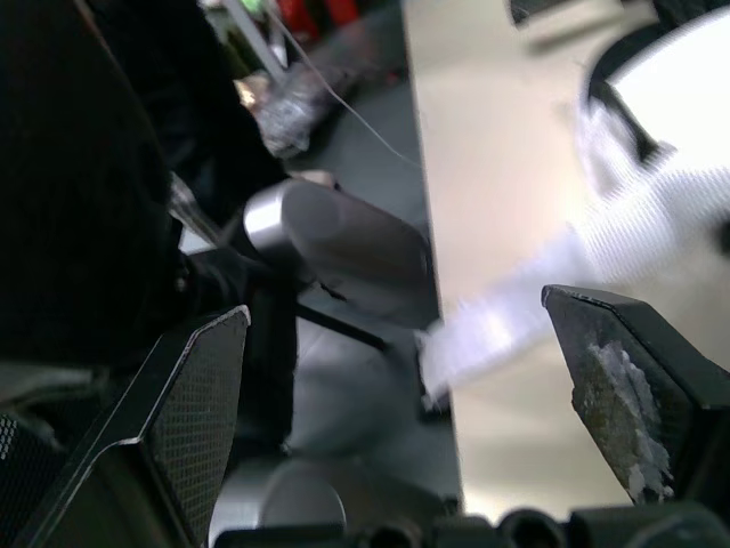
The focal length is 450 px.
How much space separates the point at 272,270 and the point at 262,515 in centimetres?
19.0

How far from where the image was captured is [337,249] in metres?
0.40

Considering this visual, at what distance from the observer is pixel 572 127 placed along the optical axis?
20.5 centimetres

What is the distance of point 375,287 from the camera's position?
1.463ft

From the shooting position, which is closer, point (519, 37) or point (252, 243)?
point (519, 37)

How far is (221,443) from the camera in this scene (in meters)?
0.08

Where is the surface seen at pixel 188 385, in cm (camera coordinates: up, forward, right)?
(-1.8, 7.2, -2.9)

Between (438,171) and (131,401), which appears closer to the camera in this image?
(131,401)

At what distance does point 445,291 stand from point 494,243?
0.03 meters

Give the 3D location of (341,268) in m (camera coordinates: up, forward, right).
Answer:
(0.007, 0.408, -0.023)

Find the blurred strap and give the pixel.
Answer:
(536, 297)

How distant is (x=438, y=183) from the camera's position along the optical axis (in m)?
0.22

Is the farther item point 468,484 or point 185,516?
point 468,484

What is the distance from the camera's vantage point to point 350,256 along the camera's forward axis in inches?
16.04

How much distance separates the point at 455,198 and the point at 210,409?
0.16 m

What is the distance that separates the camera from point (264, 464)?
328mm

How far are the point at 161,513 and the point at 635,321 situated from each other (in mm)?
79

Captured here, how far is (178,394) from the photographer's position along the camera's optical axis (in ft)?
0.22
